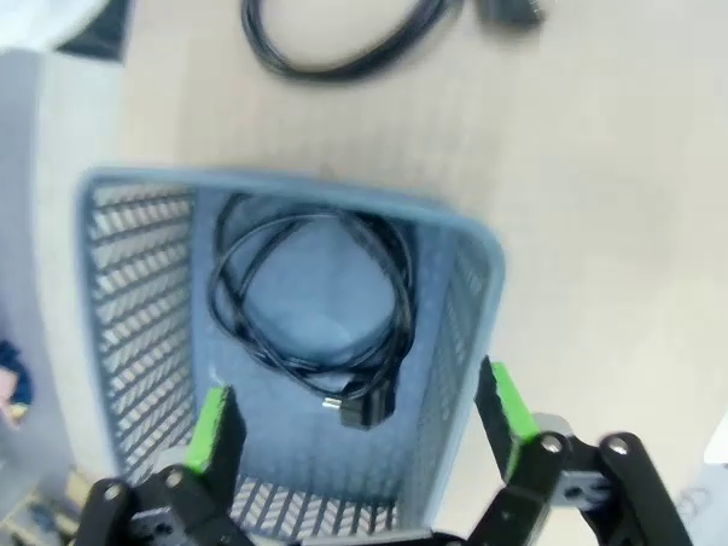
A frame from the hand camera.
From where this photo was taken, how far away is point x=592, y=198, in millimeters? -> Around 279 mm
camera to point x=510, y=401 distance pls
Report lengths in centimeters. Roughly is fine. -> Around 12 cm
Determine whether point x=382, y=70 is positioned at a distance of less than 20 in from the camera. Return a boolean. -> True
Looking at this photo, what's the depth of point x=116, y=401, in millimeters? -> Around 261 mm
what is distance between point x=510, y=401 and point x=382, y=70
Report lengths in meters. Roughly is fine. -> Around 0.24 m
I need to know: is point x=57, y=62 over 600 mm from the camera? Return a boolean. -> True
